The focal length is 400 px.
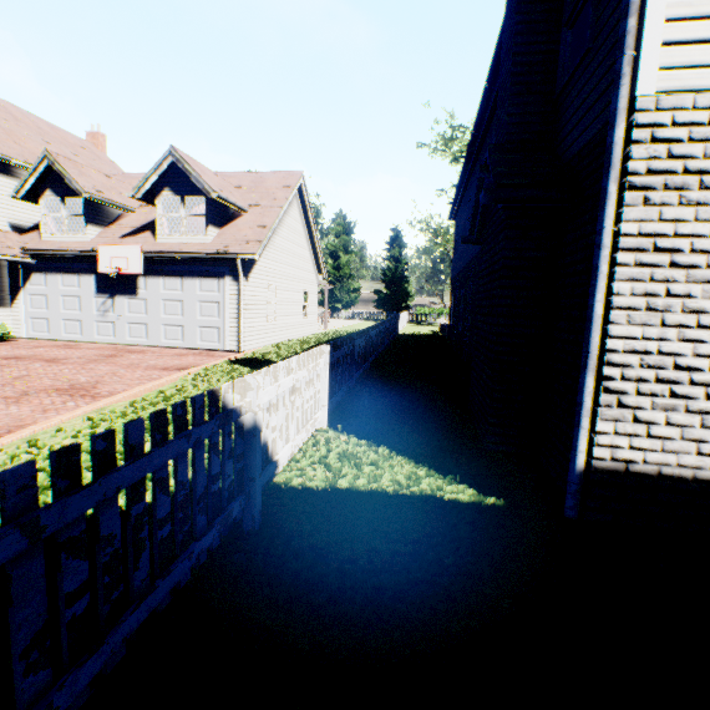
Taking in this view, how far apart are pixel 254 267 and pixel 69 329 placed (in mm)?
7930

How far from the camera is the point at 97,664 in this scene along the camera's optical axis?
1846mm

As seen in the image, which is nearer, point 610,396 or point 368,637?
point 368,637

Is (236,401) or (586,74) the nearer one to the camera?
(236,401)

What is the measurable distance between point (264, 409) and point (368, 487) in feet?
4.73

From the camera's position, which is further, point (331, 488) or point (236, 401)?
point (331, 488)

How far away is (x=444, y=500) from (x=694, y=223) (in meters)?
3.15

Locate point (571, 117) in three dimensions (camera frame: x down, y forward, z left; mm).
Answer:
(-2679, 4544, -2441)

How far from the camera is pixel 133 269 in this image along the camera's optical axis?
14.4 metres

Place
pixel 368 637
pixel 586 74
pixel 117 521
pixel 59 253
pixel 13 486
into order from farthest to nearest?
pixel 59 253
pixel 586 74
pixel 368 637
pixel 117 521
pixel 13 486

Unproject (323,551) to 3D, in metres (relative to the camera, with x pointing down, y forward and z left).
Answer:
(1.59, 3.22, 0.26)

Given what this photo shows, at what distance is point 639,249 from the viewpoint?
10.6 feet

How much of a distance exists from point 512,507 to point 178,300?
14.0m

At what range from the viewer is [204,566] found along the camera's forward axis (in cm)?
302

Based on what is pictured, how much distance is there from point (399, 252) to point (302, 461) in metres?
48.4

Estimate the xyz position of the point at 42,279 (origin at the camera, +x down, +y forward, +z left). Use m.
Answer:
(-2.96, 15.66, 12.31)

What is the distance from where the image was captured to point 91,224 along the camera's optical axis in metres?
15.4

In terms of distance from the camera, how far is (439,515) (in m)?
3.84

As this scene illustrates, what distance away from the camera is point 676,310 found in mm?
3223

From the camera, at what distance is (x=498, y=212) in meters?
5.32

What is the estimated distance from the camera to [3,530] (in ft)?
4.59

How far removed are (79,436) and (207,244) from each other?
10.2 metres

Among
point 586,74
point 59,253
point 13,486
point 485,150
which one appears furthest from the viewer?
point 59,253
